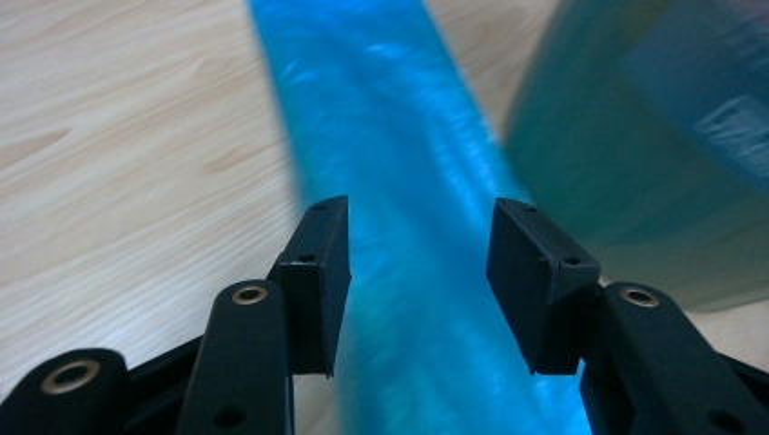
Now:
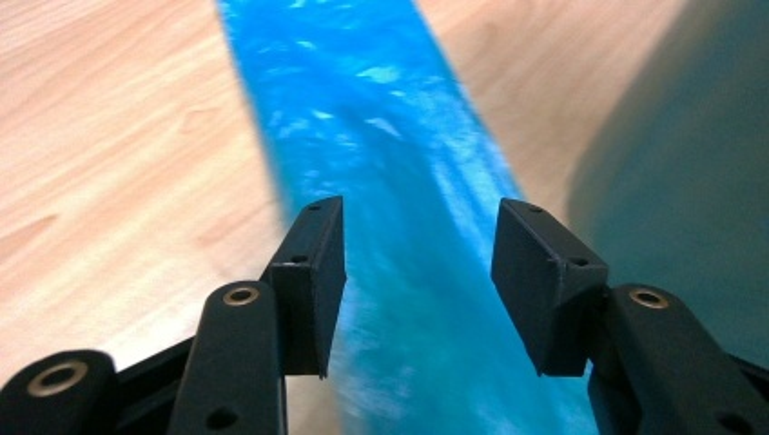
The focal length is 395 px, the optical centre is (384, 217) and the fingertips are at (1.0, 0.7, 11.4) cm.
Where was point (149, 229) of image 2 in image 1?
[160, 151]
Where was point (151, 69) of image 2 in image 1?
[173, 19]
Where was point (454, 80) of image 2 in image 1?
[452, 63]
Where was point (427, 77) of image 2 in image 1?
[428, 58]
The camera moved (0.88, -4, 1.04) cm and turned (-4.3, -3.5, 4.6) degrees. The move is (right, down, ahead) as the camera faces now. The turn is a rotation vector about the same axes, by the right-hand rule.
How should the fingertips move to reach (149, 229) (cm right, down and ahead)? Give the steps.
Match in image 1: (160, 151)
Lens distortion: small
With the camera's turn undone = (160, 151) rotated by (4.3, 3.5, -4.6) degrees = (183, 140)
Disparity in y = 140 - 229 = -89 px
Pixels from centre = 140 - 217 = -77 px
Depth = (focal length · move down - pixels from centre · move ahead) / disparity = (395 · (-4) - (-77) · 1.04) / (-89) = (-1580 - (-80.08)) / (-89) = -1499.92 / (-89) = 16.9 cm
Right of the camera = (x - centre x) · depth / focal length = (149 - 384) · 16.9 / 395 = -10.1 cm
Down from the camera = (y - centre y) · depth / focal length = (229 - 217) · 16.9 / 395 = 0.5 cm
Offset = (right, down, depth) - fingertips = (-10.1, 0.5, 16.9) - (1.0, 0.7, 11.4) = (-11.1, -0.2, 5.5) cm
Between the fingers? no
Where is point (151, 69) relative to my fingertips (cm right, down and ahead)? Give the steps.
Match in image 1: (173, 19)
Lens distortion: small
With the camera's turn undone = (173, 19) rotated by (4.3, 3.5, -4.6) degrees = (179, 5)
Disparity in y = 5 - 69 = -64 px
Pixels from centre = 5 - 217 = -212 px
Depth = (focal length · move down - pixels from centre · move ahead) / disparity = (395 · (-4) - (-212) · 1.04) / (-64) = (-1580 - (-220.48)) / (-64) = -1359.52 / (-64) = 21.2 cm
Right of the camera = (x - centre x) · depth / focal length = (151 - 384) · 21.2 / 395 = -12.5 cm
Down from the camera = (y - centre y) · depth / focal length = (69 - 217) · 21.2 / 395 = -7.9 cm
Offset = (right, down, depth) - fingertips = (-12.5, -7.9, 21.2) - (1.0, 0.7, 11.4) = (-13.5, -8.6, 9.8) cm
Between the fingers? no
